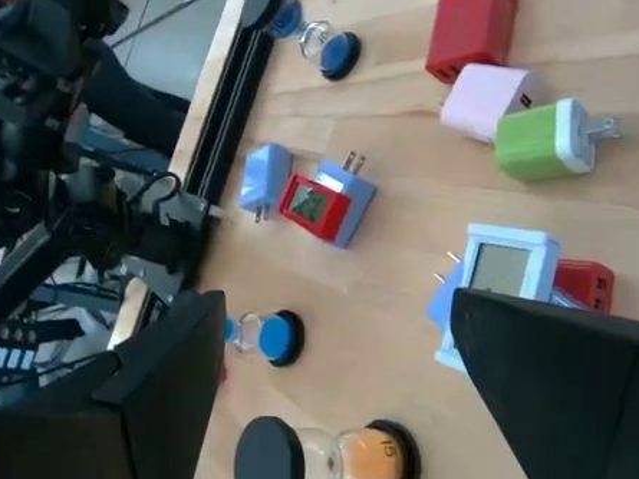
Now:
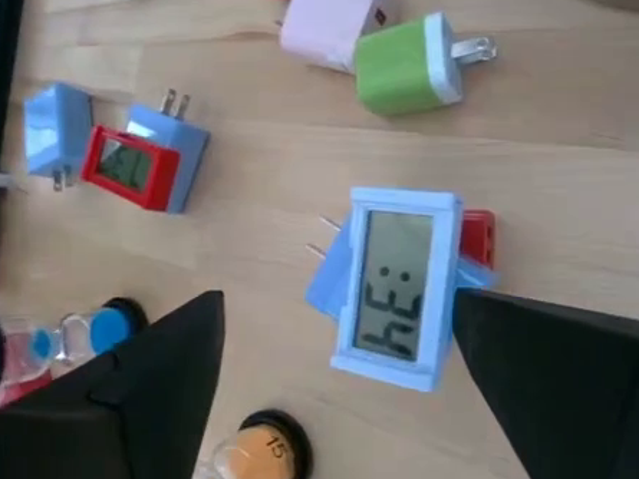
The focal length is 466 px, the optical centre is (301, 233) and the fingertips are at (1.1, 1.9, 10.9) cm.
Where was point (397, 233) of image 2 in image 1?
[501, 263]
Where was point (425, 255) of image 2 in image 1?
[520, 282]
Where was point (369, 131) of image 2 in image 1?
[508, 193]
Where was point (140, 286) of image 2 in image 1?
[302, 302]
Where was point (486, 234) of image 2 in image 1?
[594, 283]
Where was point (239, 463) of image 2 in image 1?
[356, 451]
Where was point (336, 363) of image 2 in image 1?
[439, 358]
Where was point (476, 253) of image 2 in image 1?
[577, 293]
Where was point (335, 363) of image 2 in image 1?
[438, 358]
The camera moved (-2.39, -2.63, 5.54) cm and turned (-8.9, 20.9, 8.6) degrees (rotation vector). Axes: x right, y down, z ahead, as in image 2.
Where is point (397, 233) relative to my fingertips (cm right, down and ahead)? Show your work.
Same point in image 1: (501, 263)
Lens distortion: small
With the camera's turn undone = (501, 263) rotated by (8.9, -20.9, -8.6) degrees = (318, 175)
Parallax in x = 318 - 397 = -79 px
Pixels from centre = 318 - 301 = 17 px
Depth = (focal length * move right - pixels from centre * move ahead) / parallax = (466 * (-2.39) - 17 * 5.54) / (-79) = (-1113.74 - 94.18) / (-79) = -1207.92 / (-79) = 15.3 cm
Right of the camera = (x - centre x) * depth / focal length = (397 - 301) * 15.3 / 466 = 3.2 cm
Down from the camera = (y - centre y) * depth / focal length = (233 - 233) * 15.3 / 466 = 0.0 cm
Offset = (right, down, depth) - fingertips = (3.2, 0.0, 15.3) - (1.1, 1.9, 10.9) = (2.1, -1.9, 4.4) cm
Between the fingers? no
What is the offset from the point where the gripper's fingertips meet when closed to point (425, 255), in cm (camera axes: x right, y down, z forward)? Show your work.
Same point in image 1: (520, 282)
Lens distortion: small
With the camera's turn undone = (520, 282) rotated by (8.9, -20.9, -8.6) degrees = (335, 190)
Parallax in x = 335 - 425 = -90 px
Pixels from centre = 335 - 301 = 34 px
Depth = (focal length * move right - pixels from centre * move ahead) / parallax = (466 * (-2.39) - 34 * 5.54) / (-90) = (-1113.74 - 188.36) / (-90) = -1302.1 / (-90) = 14.5 cm
Right of the camera = (x - centre x) * depth / focal length = (425 - 301) * 14.5 / 466 = 3.9 cm
Down from the camera = (y - centre y) * depth / focal length = (255 - 233) * 14.5 / 466 = 0.7 cm
Offset = (right, down, depth) - fingertips = (3.9, 0.7, 14.5) - (1.1, 1.9, 10.9) = (2.8, -1.2, 3.6) cm
Between the fingers? no
